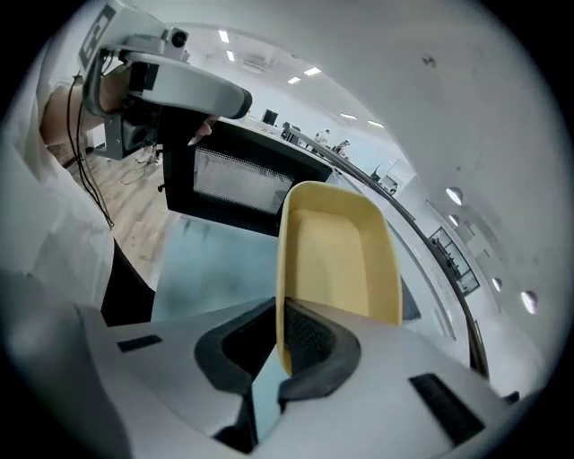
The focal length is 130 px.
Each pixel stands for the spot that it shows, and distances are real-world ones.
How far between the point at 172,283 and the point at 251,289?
0.169m

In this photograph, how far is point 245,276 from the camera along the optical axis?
11.82 inches

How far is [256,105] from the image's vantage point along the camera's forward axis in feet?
14.528

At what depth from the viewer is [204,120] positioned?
0.092 m

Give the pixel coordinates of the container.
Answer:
(337, 261)

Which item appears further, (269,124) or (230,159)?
(269,124)

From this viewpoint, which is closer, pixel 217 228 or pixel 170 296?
pixel 170 296

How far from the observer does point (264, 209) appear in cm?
34.3

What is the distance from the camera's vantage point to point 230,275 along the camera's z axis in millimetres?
286

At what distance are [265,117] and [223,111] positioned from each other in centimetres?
503.9

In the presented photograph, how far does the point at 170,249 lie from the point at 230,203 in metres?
0.181

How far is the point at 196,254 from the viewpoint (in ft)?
0.924

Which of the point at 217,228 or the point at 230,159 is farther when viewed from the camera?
the point at 217,228

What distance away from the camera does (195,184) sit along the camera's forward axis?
0.857ft

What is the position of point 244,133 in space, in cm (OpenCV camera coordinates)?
(-7.0, -16.9, 19.9)

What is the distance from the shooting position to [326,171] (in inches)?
10.55

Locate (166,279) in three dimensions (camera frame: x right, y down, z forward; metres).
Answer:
(-0.244, 0.100, 0.216)

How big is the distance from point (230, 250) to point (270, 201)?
159 mm
